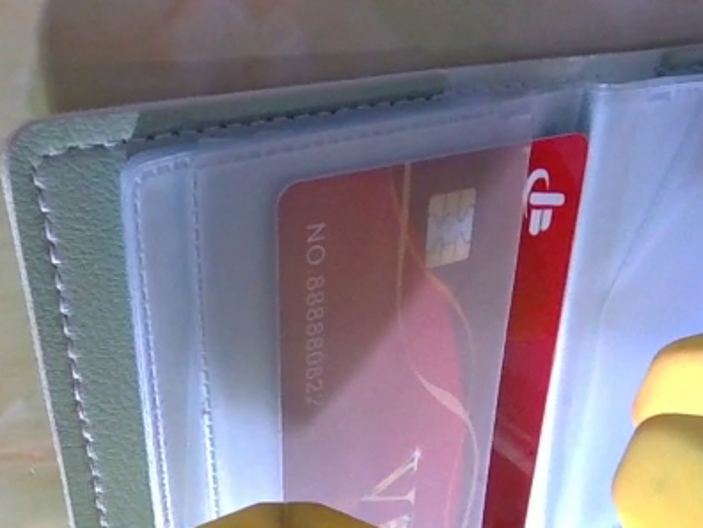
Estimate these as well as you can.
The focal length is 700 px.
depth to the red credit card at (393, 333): 10.2 cm.
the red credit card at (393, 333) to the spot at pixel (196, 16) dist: 5.0 cm.
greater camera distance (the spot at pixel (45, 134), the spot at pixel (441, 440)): The spot at pixel (441, 440).
